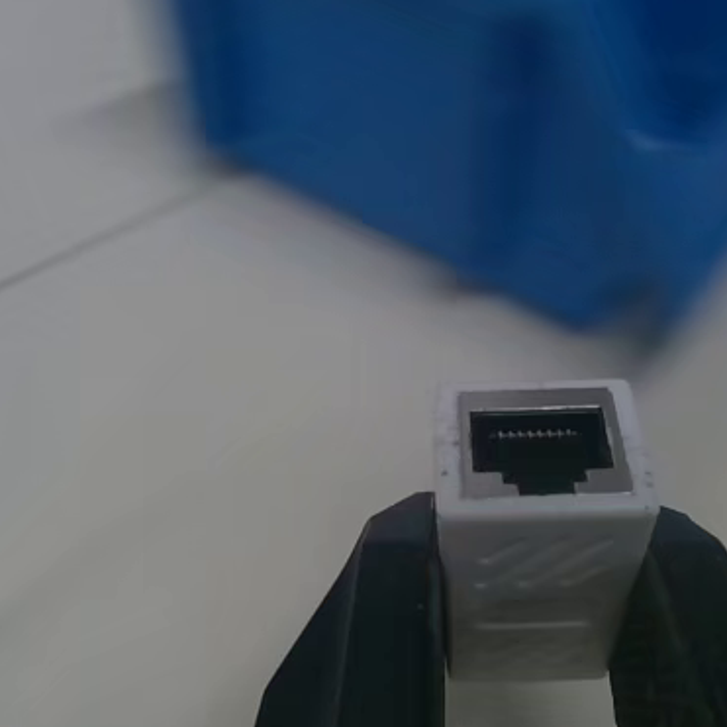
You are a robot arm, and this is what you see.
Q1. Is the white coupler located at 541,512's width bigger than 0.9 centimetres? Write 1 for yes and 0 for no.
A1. 1

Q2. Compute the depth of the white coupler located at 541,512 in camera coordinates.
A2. about 2.9 inches

